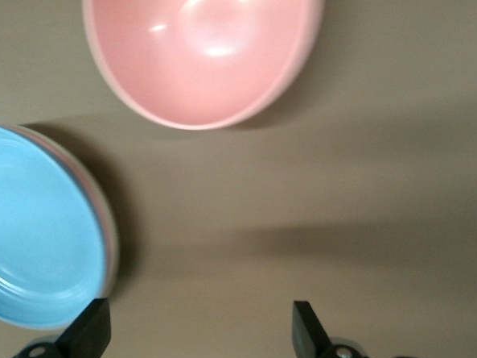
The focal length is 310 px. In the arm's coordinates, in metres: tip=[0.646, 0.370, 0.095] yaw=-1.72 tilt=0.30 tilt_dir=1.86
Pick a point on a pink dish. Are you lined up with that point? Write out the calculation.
Pink dish: at (191, 64)
Going straight down, the gripper lands at: (245, 235)
Error right in the picture ≈ -0.038 m
Error up in the picture ≈ 0.136 m
Picture right, in the arm's axes = (cos(yaw), sin(yaw)) = (cos(-1.72), sin(-1.72)) = (-0.149, -0.989)
Picture up, in the arm's axes = (-sin(yaw), cos(yaw)) = (0.989, -0.149)
Move = error right × picture right + error up × picture up = -0.038 × (-0.149, -0.989) + 0.136 × (0.989, -0.149) = (0.140, 0.017) m
New position = tip + move = (0.646, 0.370) + (0.140, 0.017) = (0.786, 0.387) m
Length of the move = √(0.140² + 0.017²) = 0.141 m
Lined up (within 0.02 m)? 0.141 ≥ 0.02, so no
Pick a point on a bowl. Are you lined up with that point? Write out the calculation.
Bowl: at (41, 235)
Going straight down, the gripper lands at: (245, 235)
Error right in the picture ≈ -0.197 m
Error up in the picture ≈ -0.011 m
Picture right, in the arm's axes = (cos(yaw), sin(yaw)) = (cos(-1.72), sin(-1.72)) = (-0.149, -0.989)
Picture up, in the arm's axes = (-sin(yaw), cos(yaw)) = (0.989, -0.149)
Move = error right × picture right + error up × picture up = -0.197 × (-0.149, -0.989) + (-0.011) × (0.989, -0.149) = (0.018, 0.196) m
New position = tip + move = (0.646, 0.370) + (0.018, 0.196) = (0.664, 0.566) m
Length of the move = √(0.018² + 0.196²) = 0.197 m
Lined up (within 0.02 m)? 0.197 ≥ 0.02, so no
